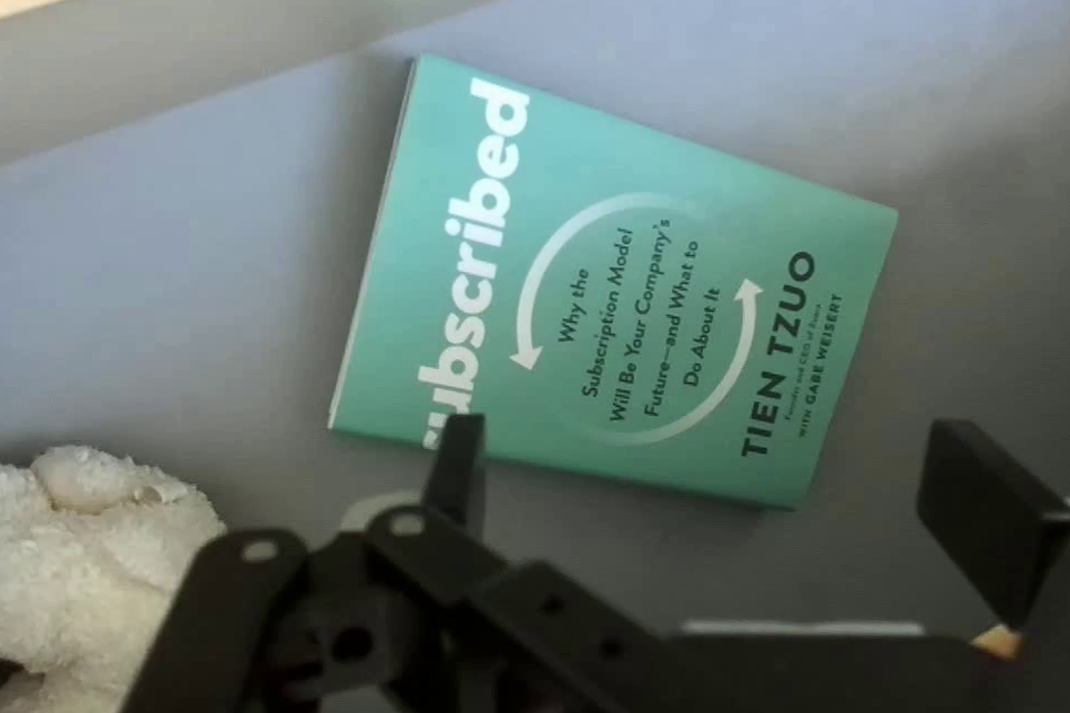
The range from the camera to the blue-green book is 365 mm.
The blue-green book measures 158 mm across.
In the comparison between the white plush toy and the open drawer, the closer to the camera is the white plush toy.
